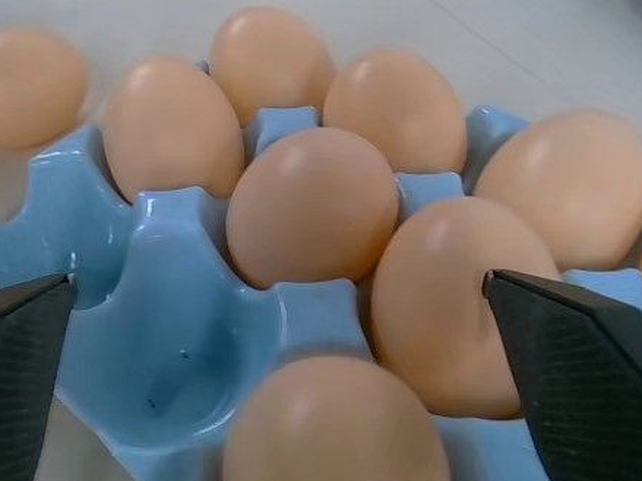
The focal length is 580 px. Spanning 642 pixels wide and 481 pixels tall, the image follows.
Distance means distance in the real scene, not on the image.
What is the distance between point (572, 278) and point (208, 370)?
0.095 meters

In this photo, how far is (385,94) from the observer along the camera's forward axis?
17.2 cm

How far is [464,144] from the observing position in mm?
180

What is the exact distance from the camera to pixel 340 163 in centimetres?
14.0

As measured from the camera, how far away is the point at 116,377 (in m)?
0.131

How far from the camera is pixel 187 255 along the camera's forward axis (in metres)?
0.141

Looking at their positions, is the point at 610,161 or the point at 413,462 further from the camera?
the point at 610,161

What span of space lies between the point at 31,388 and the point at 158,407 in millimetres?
63

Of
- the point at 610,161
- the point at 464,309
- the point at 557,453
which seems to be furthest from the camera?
the point at 610,161

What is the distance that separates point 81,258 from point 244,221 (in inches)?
2.15

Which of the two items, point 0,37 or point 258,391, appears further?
point 0,37

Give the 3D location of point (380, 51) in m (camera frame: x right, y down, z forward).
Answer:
(0.018, -0.057, 0.179)

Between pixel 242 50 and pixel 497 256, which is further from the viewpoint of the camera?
pixel 242 50

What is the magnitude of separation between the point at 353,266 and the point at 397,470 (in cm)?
5.4

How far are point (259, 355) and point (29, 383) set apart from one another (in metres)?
0.066

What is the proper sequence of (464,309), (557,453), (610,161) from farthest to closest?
(610,161), (464,309), (557,453)

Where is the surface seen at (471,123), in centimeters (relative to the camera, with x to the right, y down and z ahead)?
(4.6, -3.6, 18.3)

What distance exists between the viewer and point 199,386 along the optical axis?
0.469 ft

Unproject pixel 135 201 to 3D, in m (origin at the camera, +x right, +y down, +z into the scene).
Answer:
(-0.051, -0.011, 0.153)

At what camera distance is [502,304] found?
101 mm

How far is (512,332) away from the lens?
0.098 metres

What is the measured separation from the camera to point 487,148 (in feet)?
0.581

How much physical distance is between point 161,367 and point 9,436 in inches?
2.90
